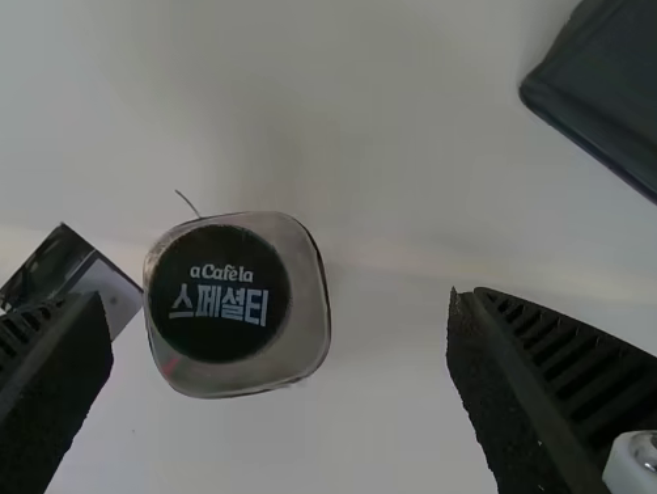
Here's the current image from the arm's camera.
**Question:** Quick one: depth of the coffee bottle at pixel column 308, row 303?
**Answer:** 17.2 centimeters

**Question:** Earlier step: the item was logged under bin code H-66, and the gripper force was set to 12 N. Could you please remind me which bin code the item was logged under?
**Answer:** The item was logged under bin code H-66.

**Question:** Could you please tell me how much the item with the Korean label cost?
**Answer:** I can't tell its price.

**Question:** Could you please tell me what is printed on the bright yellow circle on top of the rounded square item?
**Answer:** The circle is actually black or very dark, and it has "a Caféla" and Korean text printed on it in a light colour.

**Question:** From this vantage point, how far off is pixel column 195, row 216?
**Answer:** 30.4 centimeters

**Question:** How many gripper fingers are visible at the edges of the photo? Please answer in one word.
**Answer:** Two

